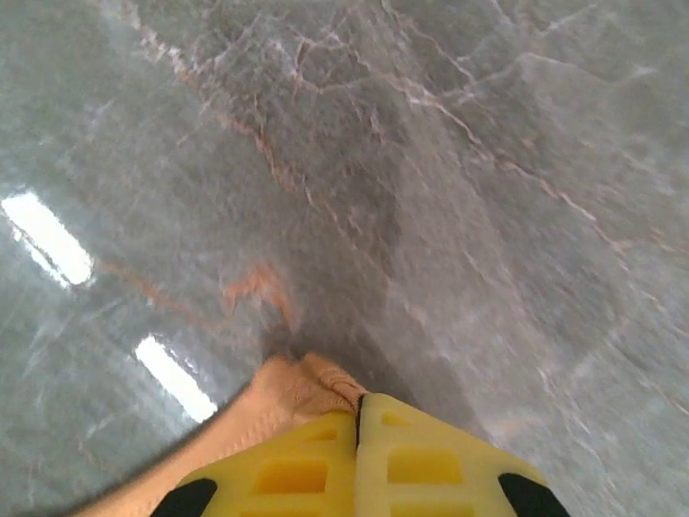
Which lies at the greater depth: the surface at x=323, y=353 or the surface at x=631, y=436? The surface at x=631, y=436.
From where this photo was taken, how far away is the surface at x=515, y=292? 11.6 cm.
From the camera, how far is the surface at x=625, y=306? 12.1 cm.
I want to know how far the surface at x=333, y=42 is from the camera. 9.1 cm.
